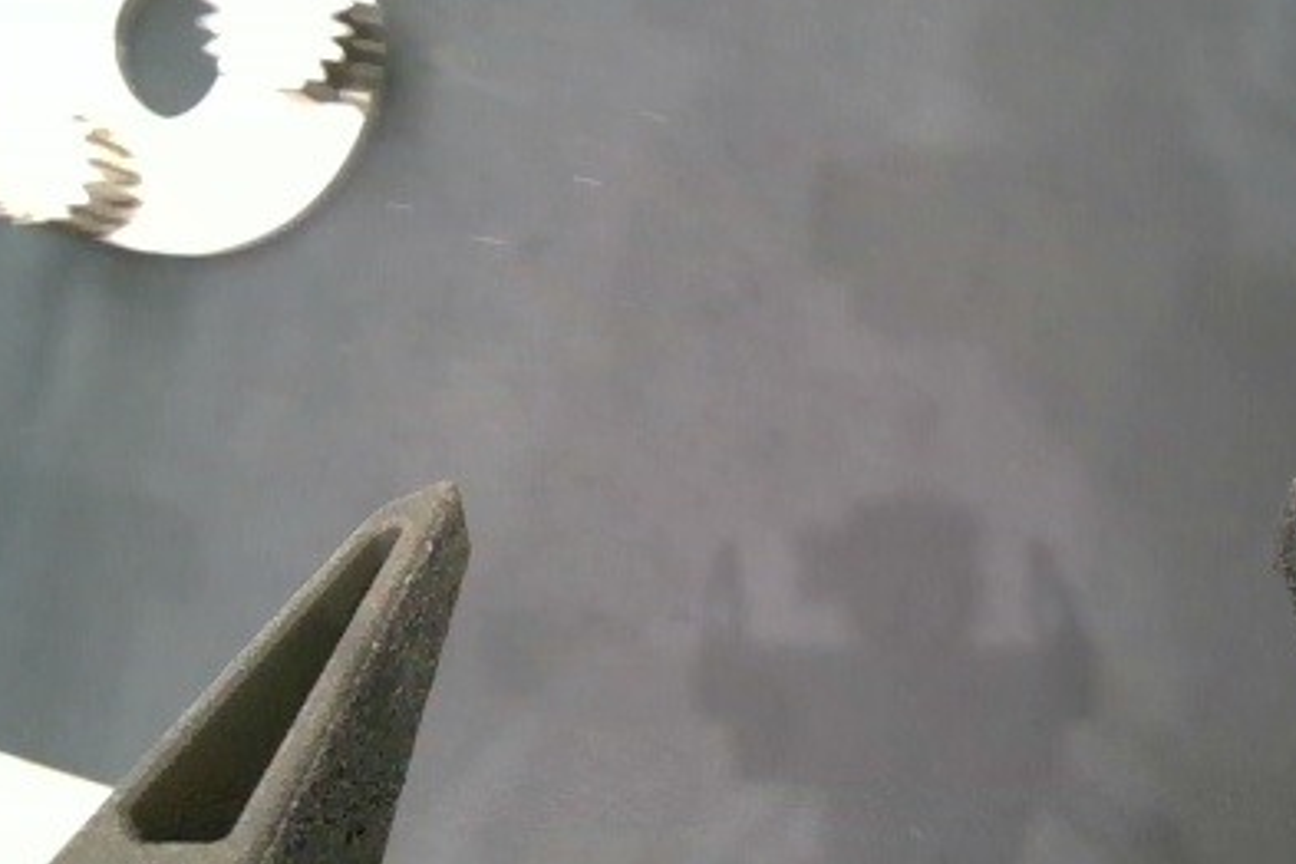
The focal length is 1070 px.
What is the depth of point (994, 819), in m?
0.36
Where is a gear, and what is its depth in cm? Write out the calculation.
Location: (44, 166)
Edge pixels: (45, 223), (50, 121)
Span in the image = √((50 − 45)² + (223 − 121)²) = 102 px
Physical span ≈ 3.5 cm
Depth = focal length × physical span / span in the image = 1070 × 3.5 / 102 = 36.7 cm
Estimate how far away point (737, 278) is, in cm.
35.7
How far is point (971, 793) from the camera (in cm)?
36.4
